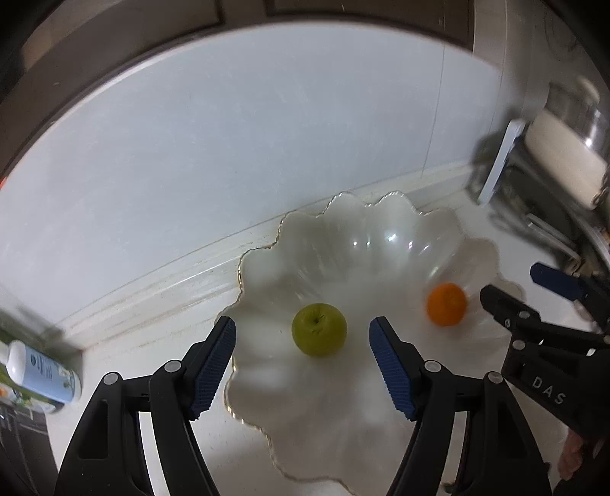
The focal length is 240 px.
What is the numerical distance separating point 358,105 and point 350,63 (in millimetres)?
43

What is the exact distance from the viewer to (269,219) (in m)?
0.244

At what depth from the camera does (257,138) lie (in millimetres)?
170

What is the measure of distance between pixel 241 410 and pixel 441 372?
132mm

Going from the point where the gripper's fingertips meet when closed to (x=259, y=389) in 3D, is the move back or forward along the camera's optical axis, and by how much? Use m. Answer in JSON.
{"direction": "forward", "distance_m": 0.032}

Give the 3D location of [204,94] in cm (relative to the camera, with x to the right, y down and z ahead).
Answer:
(-6.8, -11.5, 12.4)

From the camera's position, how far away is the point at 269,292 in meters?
0.218

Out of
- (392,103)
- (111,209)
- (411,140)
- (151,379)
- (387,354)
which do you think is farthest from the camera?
(411,140)

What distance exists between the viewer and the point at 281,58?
12.4cm

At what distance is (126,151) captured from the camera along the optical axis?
124 millimetres

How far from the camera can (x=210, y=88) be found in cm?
12.2

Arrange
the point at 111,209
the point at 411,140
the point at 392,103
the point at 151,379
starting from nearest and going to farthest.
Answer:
the point at 151,379
the point at 111,209
the point at 392,103
the point at 411,140

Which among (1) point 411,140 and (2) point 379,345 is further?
(1) point 411,140

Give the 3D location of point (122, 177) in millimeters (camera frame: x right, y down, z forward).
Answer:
(-142, -64, 136)

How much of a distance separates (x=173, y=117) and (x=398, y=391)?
0.204 meters

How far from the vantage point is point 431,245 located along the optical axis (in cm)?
23.6

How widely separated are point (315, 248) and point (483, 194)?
305mm

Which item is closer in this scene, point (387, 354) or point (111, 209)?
point (387, 354)

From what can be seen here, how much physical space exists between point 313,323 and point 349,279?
0.281 ft

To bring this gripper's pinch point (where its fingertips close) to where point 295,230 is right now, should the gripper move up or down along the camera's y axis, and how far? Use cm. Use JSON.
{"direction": "up", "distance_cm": 6.3}

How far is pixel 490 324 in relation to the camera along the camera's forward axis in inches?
6.89

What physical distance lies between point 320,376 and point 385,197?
0.198 metres

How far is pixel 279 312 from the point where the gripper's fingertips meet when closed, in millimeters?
94

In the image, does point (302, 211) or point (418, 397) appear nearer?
point (418, 397)

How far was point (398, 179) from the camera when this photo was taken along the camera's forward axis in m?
0.279

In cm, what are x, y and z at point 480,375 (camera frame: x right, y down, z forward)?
(17.2, 11.3, 15.6)

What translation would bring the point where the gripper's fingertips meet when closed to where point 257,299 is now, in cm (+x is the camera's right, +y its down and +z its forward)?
(-4.0, 0.2, 7.7)
